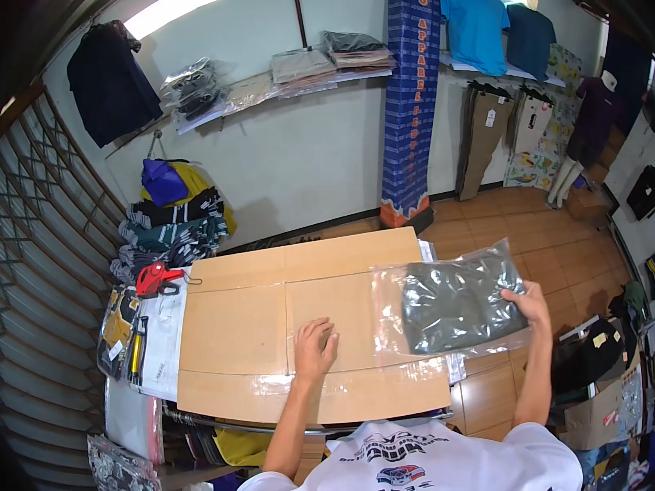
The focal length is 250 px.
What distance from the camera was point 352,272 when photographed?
0.675 m

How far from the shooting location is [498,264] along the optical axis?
19.43 inches

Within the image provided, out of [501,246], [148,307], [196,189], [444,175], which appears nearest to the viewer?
[501,246]

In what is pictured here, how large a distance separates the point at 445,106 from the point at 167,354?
2.026m

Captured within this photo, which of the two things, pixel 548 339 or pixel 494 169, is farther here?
pixel 494 169

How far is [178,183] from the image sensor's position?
4.130 feet

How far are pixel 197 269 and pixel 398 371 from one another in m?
0.694

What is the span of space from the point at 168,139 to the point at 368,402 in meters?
1.747

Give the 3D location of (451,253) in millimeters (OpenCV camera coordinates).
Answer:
(806, 46, 1503)

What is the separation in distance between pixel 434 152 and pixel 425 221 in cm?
52.8

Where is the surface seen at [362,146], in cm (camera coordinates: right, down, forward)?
(22.8, -66.3, 157.5)

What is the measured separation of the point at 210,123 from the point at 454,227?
1.872 meters

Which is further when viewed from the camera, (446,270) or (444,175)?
(444,175)

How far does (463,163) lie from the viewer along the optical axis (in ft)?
5.287

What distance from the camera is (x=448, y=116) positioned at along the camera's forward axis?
4.848 feet

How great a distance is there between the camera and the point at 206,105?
1.032 meters

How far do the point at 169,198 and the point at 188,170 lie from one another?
22.3cm

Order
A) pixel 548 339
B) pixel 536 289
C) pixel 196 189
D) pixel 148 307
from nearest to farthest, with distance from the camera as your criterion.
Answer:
pixel 548 339
pixel 536 289
pixel 148 307
pixel 196 189

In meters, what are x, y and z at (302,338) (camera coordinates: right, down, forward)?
(-0.061, 0.217, 0.559)

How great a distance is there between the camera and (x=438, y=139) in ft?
5.121

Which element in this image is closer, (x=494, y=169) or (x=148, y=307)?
(x=148, y=307)

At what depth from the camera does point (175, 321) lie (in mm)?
688

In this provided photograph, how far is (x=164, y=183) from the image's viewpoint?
1.170m
